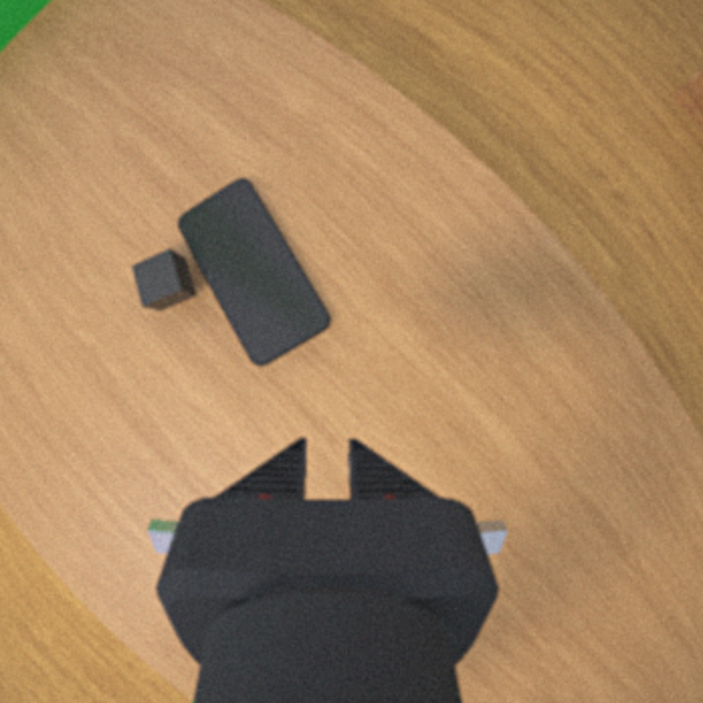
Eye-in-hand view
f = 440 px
Which way should the end effector shift to line up with the phone at (x=253, y=273), left or right?
left
To reach the block at (x=164, y=279), how far do I go left or right, up or down, forward or back? Roughly is fine.
The fingertips need to go 12 centimetres left, 3 centimetres up and 16 centimetres forward.
How far to the side of the end effector does the spot at pixel (x=126, y=518) lie? Roughly is fine.
18 centimetres left to line up with the spot at pixel (x=126, y=518).
depth of the phone at (x=253, y=273)
Roughly is fine.
Somewhere near 32 centimetres.
State whether the spot at pixel (x=449, y=196) appears left or right of the gripper.
Should be right.
Checking: how far is the spot at pixel (x=146, y=71) from my camera right now? Roughly is fine.
I'd estimate 32 centimetres.
Which way must you shift to be aligned with the spot at pixel (x=146, y=71): left or right?
Left, that's it.
